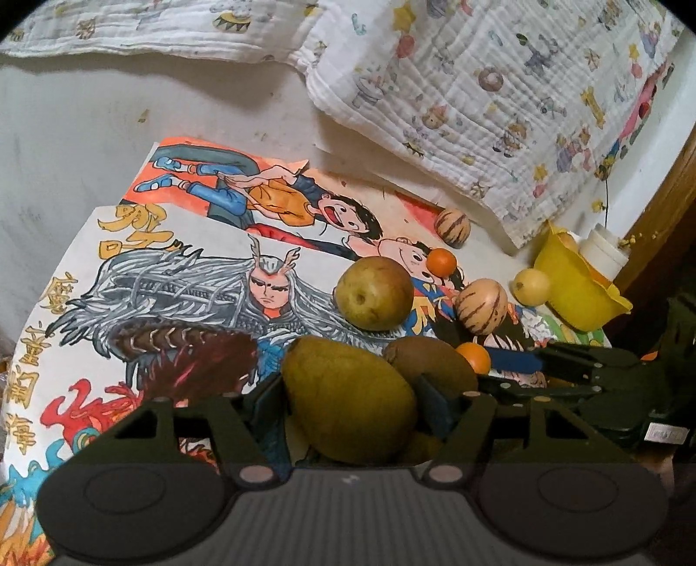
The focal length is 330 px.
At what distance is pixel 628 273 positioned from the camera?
1.528 feet

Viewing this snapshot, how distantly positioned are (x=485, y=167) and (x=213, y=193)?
13.33 inches

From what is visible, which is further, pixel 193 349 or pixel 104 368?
pixel 193 349

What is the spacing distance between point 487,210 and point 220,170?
0.376 metres

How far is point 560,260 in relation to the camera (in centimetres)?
42.4

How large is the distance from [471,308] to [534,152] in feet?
0.903

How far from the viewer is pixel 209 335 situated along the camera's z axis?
16.4 centimetres

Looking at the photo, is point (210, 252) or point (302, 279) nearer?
point (210, 252)

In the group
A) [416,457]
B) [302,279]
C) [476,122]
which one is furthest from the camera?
[476,122]

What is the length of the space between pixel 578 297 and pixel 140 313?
532 millimetres

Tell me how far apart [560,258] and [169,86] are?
57.7cm

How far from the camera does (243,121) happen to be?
0.311 m

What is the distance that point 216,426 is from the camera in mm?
78

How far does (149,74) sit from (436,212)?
42.3 centimetres

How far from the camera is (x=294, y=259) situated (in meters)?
0.254

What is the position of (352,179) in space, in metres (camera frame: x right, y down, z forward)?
(0.000, -0.152, 0.381)

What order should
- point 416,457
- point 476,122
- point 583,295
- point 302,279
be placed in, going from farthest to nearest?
point 583,295 > point 476,122 > point 302,279 > point 416,457

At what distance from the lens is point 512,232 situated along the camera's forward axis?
0.471 metres

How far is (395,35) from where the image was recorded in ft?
0.707

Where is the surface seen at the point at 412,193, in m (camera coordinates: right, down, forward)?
(0.081, -0.147, 0.415)

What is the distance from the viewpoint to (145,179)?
23.4cm

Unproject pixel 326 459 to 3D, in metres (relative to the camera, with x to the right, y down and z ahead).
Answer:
(-0.013, 0.077, 0.145)

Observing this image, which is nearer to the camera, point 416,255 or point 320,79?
point 320,79
